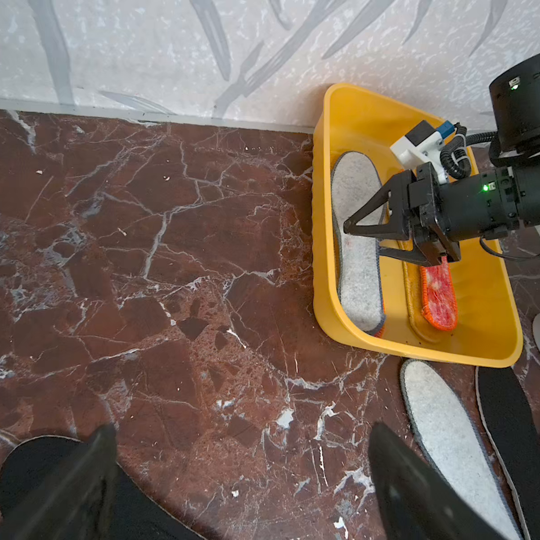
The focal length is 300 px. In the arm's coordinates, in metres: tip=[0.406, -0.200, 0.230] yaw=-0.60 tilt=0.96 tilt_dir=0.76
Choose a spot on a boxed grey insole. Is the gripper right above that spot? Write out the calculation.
Boxed grey insole: at (357, 272)
Going straight down, the gripper lands at: (180, 433)
Error right in the image ~ 0.194 m
Error up in the image ~ 0.162 m
Image right, in the arm's axes = (cos(yaw), sin(yaw)) = (cos(-0.60), sin(-0.60)) = (0.825, -0.565)
Image up, in the arm's axes = (-sin(yaw), cos(yaw)) = (0.565, 0.825)
Move = error right * image right + error up * image up = 0.194 * (0.825, -0.565) + 0.162 * (0.565, 0.825) = (0.252, 0.024) m
Goal = tip + move = (0.406, -0.200) + (0.252, 0.024) = (0.658, -0.176) m
Distance to move = sqrt(0.252**2 + 0.024**2) = 0.253 m
Lined up (within 0.02 m)? 0.253 >= 0.02, so no
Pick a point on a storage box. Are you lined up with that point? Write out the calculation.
Storage box: at (321, 261)
Going straight down, the gripper lands at: (180, 433)
Error right in the image ~ 0.133 m
Error up in the image ~ 0.156 m
Image right, in the arm's axes = (cos(yaw), sin(yaw)) = (cos(-0.60), sin(-0.60)) = (0.825, -0.565)
Image up, in the arm's axes = (-sin(yaw), cos(yaw)) = (0.565, 0.825)
Move = error right * image right + error up * image up = 0.133 * (0.825, -0.565) + 0.156 * (0.565, 0.825) = (0.198, 0.054) m
Goal = tip + move = (0.406, -0.200) + (0.198, 0.054) = (0.604, -0.146) m
Distance to move = sqrt(0.198**2 + 0.054**2) = 0.205 m
Lined up (within 0.02 m)? 0.205 >= 0.02, so no
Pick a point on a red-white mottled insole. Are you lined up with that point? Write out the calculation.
Red-white mottled insole: at (439, 299)
Going straight down, the gripper lands at: (180, 433)
Error right in the image ~ 0.320 m
Error up in the image ~ 0.144 m
Image right, in the arm's axes = (cos(yaw), sin(yaw)) = (cos(-0.60), sin(-0.60)) = (0.825, -0.565)
Image up, in the arm's axes = (-sin(yaw), cos(yaw)) = (0.565, 0.825)
Move = error right * image right + error up * image up = 0.320 * (0.825, -0.565) + 0.144 * (0.565, 0.825) = (0.345, -0.062) m
Goal = tip + move = (0.406, -0.200) + (0.345, -0.062) = (0.751, -0.262) m
Distance to move = sqrt(0.345**2 + (-0.062)**2) = 0.351 m
Lined up (within 0.02 m)? 0.351 >= 0.02, so no
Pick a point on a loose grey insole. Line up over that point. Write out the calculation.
Loose grey insole: at (451, 429)
Going straight down, the gripper lands at: (180, 433)
Error right in the image ~ 0.308 m
Error up in the image ~ 0.000 m
Image right, in the arm's axes = (cos(yaw), sin(yaw)) = (cos(-0.60), sin(-0.60)) = (0.825, -0.565)
Image up, in the arm's axes = (-sin(yaw), cos(yaw)) = (0.565, 0.825)
Move = error right * image right + error up * image up = 0.308 * (0.825, -0.565) + 0.000 * (0.565, 0.825) = (0.254, -0.174) m
Goal = tip + move = (0.406, -0.200) + (0.254, -0.174) = (0.660, -0.374) m
Distance to move = sqrt(0.254**2 + (-0.174)**2) = 0.308 m
Already lined up (within 0.02 m)? 0.308 >= 0.02, so no
